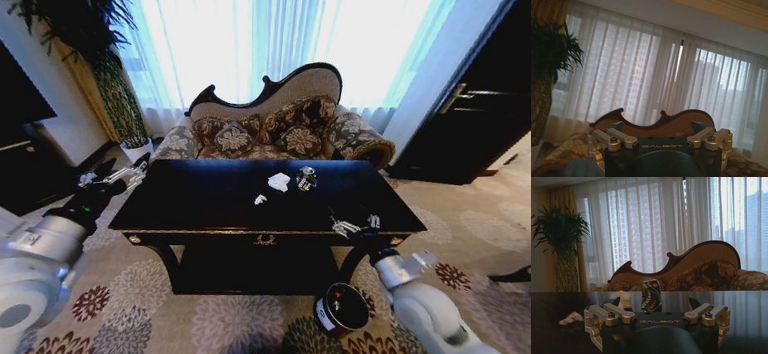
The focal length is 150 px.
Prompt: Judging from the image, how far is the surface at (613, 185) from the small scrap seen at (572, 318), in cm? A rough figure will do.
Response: Roughly 274 cm in a straight line.

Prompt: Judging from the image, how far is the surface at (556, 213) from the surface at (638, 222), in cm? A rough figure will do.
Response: Roughly 123 cm in a straight line.

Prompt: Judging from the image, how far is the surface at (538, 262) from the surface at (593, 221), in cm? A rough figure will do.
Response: Roughly 120 cm in a straight line.

